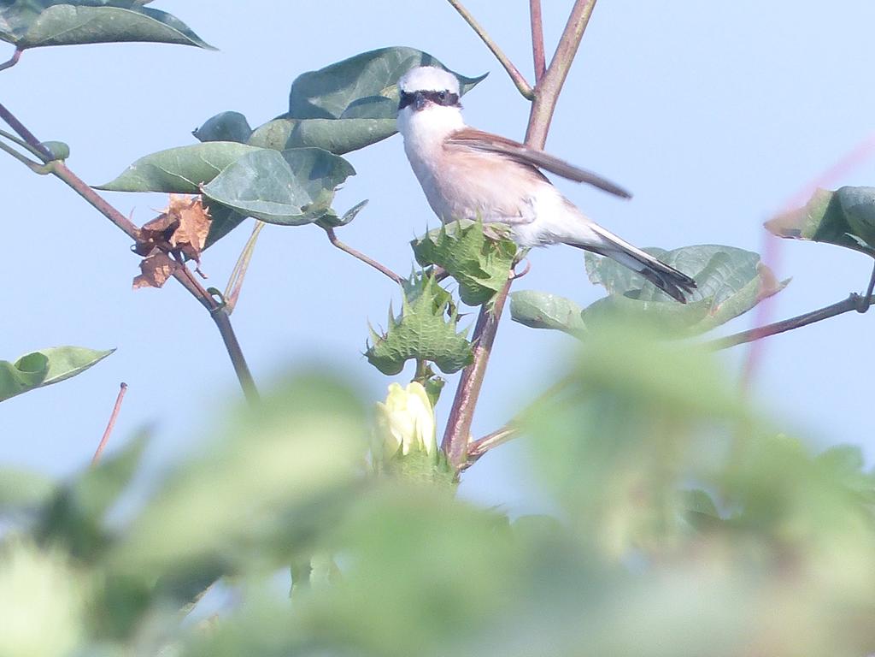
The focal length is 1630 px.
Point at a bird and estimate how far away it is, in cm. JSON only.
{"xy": [505, 180], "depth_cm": 76.0}
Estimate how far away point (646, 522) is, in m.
0.245
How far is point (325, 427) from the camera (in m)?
0.246
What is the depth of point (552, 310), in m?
0.481
